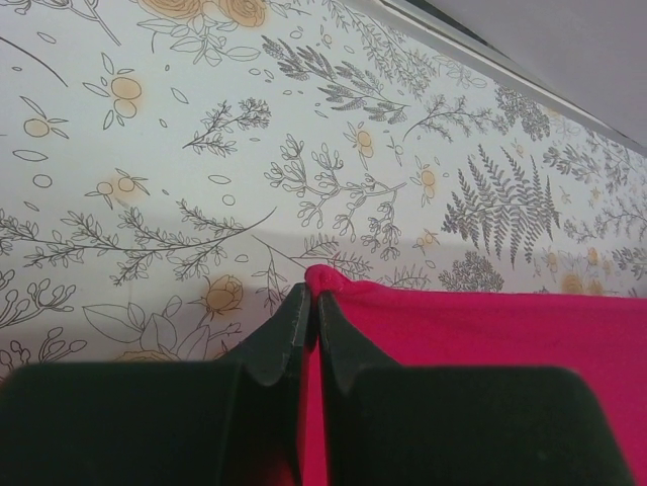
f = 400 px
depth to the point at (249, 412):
3.9 cm.
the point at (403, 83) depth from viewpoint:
28.2 cm.
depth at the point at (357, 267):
23.6 cm.
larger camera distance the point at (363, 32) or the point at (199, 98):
The point at (363, 32).
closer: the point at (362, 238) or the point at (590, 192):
The point at (362, 238).
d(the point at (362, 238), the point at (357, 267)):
1.9 cm.
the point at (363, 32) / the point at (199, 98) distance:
13.4 cm.
